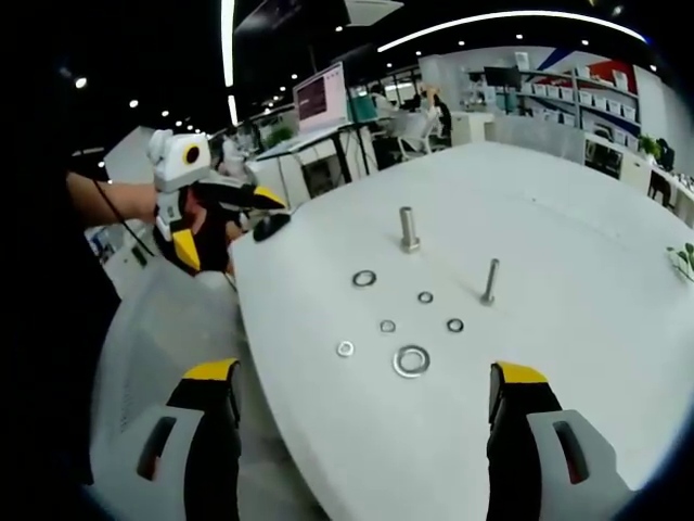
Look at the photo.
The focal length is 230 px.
What's the depth to the surface at (524,228)?
Answer: 31.3 centimetres
Can you tell how far the surface at (409,458) is from the camera?
Answer: 12.9 centimetres
What's the depth to the surface at (406,382)?
Answer: 18.6 centimetres
please estimate depth for the surface at (328,179)
Answer: 277.8 centimetres
What's the depth to the surface at (316,440)?
Answer: 15.7 centimetres
Give the depth of the surface at (272,168) relative to the camera.
Answer: 195.1 centimetres
Checking: how far is the surface at (310,287) from my camera right now?
Answer: 32.7 centimetres
